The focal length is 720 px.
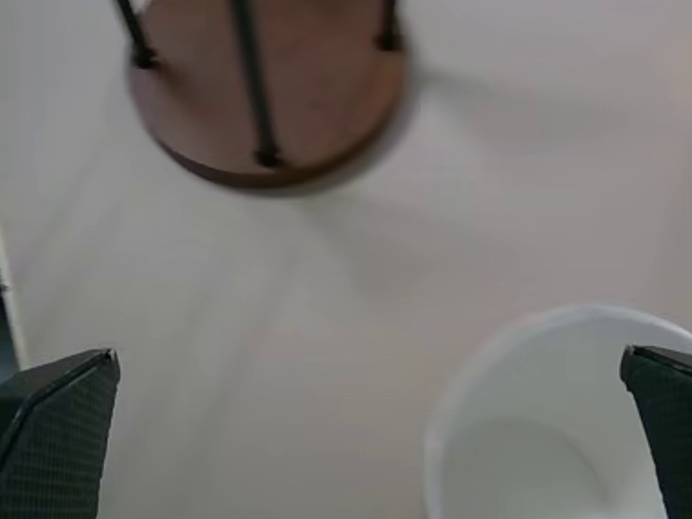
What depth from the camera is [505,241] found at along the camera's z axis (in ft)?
0.847

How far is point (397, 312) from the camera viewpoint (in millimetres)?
248

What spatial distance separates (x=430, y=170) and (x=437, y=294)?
0.048m

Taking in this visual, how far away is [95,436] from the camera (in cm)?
9.1

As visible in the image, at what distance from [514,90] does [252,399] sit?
0.153 metres

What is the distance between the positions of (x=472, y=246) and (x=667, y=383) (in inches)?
6.45

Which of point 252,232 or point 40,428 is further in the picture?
point 252,232

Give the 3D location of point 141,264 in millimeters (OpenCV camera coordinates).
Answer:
(-73, 2, 252)

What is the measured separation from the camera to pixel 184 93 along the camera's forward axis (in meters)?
0.268

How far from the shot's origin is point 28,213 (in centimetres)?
25.8

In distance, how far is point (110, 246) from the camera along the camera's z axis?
0.254m

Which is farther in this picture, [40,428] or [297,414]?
[297,414]

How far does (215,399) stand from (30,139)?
0.413 ft

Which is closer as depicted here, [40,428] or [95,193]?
[40,428]

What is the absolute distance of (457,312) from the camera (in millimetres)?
248

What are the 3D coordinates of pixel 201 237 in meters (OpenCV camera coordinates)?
(-0.052, -0.008, 0.257)

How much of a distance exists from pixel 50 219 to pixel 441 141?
148mm

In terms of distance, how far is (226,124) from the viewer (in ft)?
0.866

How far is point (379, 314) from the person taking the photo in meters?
0.248

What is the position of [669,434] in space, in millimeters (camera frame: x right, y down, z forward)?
(42, 23, 94)

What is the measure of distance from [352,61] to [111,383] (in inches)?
7.97
